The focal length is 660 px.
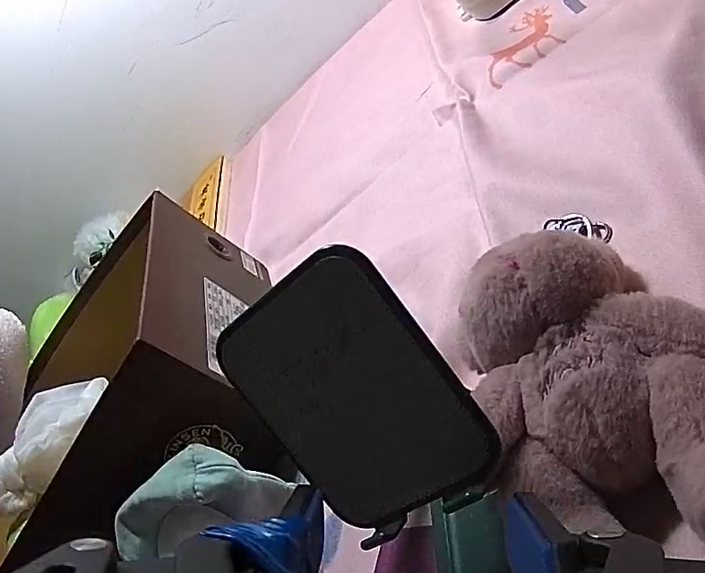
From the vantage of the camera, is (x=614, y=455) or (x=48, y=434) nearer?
(x=614, y=455)

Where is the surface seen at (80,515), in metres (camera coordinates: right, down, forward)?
(-0.161, 0.129, 0.350)

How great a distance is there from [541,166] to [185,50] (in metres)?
0.49

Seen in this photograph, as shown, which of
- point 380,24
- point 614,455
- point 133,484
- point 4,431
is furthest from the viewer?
point 380,24

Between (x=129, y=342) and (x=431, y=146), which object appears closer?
(x=431, y=146)

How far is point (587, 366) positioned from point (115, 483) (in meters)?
0.27

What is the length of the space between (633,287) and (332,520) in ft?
0.61

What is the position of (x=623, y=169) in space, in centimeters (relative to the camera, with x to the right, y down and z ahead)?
(12.6, -5.7, 29.3)

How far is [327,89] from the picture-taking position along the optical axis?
66.0 centimetres

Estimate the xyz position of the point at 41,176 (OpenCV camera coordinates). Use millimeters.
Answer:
(-387, -140, 760)

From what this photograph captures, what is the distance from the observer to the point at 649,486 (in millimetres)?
197

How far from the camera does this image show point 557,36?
401 mm

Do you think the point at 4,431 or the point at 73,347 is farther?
the point at 73,347

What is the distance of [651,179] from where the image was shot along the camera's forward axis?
0.28 meters

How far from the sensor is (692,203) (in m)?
0.25

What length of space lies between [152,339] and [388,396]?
17.1cm

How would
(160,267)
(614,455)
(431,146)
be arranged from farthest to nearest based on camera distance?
(431,146), (160,267), (614,455)

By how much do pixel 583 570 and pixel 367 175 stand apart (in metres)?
0.42

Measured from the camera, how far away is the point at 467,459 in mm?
199

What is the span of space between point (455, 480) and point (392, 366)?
42 millimetres

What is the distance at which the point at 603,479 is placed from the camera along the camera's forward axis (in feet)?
0.63

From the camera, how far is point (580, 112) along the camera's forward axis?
34.0 cm

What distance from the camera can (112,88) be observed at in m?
0.70
